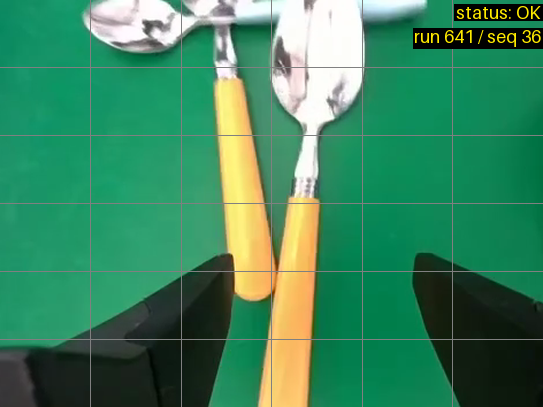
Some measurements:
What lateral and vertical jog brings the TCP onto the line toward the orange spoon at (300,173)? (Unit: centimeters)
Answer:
Left 0.6cm and up 1.5cm.
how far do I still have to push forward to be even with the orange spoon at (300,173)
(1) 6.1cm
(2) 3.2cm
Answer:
1
